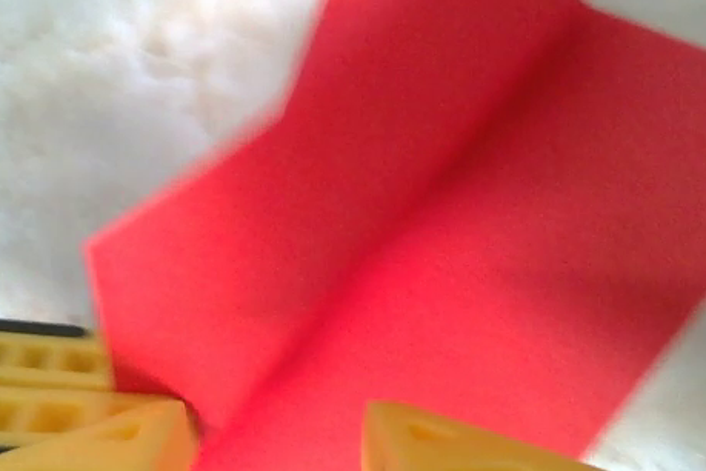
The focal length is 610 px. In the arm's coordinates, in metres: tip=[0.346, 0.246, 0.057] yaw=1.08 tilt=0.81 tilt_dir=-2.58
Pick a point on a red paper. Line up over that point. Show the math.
Red paper: at (503, 185)
Going straight down, the gripper lands at: (421, 355)
Gap right in the image ~ 0.017 m
Gap up in the image ~ 0.036 m
Image right, in the arm's axes = (cos(yaw), sin(yaw)) = (cos(1.08), sin(1.08)) = (0.471, 0.882)
Image up, in the arm's axes = (-sin(yaw), cos(yaw)) = (-0.882, 0.471)
Move = gap right * image right + gap up * image up = 0.017 * (0.471, 0.882) + 0.036 * (-0.882, 0.471) = (-0.024, 0.032) m
Target = tip + move = (0.346, 0.246) + (-0.024, 0.032) = (0.322, 0.278) m
Length of the move = sqrt((-0.024)**2 + 0.032**2) = 0.040 m
Already lined up (within 0.02 m)? 0.040 >= 0.02, so no
